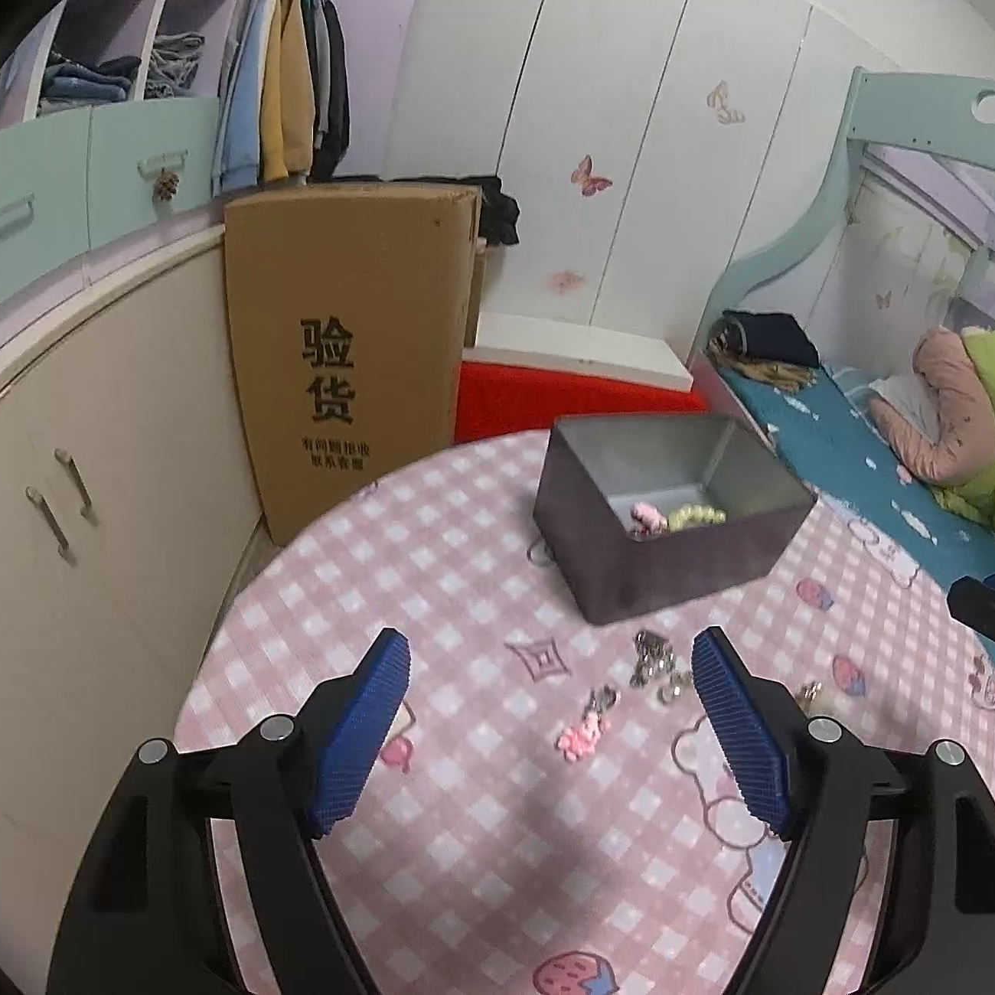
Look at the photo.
Operator: Compute the depth of the grey box @ <605, 464> in camera coordinates. Tell me briefly.
Robot: Depth: 297 millimetres.
Operator: Need the farther of the pink checked cloth @ <486, 865> and the tall cardboard box @ <346, 285> from the camera. Tell me briefly.
Robot: It's the tall cardboard box.
Operator: What's the grasp width for the grey box @ <605, 464>? Tell me briefly.
Robot: Best guess: 113 millimetres.
